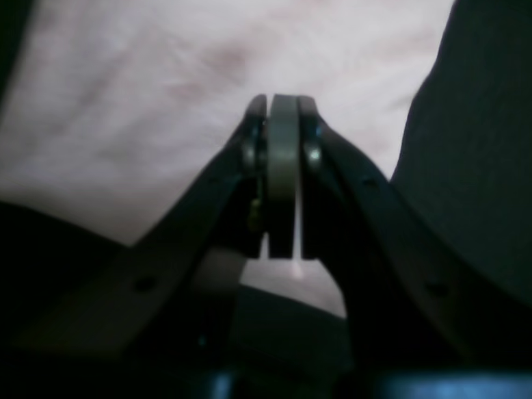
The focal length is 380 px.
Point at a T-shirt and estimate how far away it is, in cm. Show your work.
Location: (234, 9)
Edge pixels: (14, 75), (425, 75)
Size in pixels = 425 - 14 = 411 px
Real size ≈ 21.8 cm
Depth = focal length * real size / size in pixels = 380 * 21.8 / 411 = 20.2 cm
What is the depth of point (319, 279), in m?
0.18
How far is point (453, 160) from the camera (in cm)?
18.7
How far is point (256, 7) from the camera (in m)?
0.20
